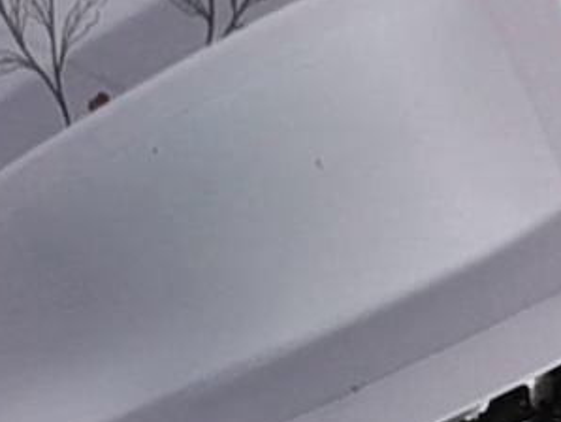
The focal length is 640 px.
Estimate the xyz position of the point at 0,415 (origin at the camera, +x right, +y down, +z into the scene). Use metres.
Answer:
(-0.076, 0.054, 0.156)

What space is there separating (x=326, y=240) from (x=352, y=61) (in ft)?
0.135

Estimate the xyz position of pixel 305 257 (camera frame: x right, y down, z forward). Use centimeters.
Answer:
(0.6, 1.1, 14.6)

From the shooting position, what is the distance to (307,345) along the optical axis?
0.148m

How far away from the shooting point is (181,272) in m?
0.149

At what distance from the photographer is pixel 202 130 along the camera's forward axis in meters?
0.146

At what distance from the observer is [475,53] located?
139mm

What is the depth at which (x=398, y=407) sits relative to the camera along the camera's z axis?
13.4cm

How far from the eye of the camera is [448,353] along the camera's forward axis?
0.144 m

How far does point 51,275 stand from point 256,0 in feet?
0.268

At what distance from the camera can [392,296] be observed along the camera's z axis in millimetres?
146

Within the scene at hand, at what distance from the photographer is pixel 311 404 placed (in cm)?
15.0

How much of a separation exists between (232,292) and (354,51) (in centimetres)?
6.2

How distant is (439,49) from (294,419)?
9.4cm

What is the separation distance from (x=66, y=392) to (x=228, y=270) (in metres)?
0.054

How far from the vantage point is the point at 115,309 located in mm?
150

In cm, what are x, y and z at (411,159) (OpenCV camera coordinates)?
(2.9, -1.2, 14.3)

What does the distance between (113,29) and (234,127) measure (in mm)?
38
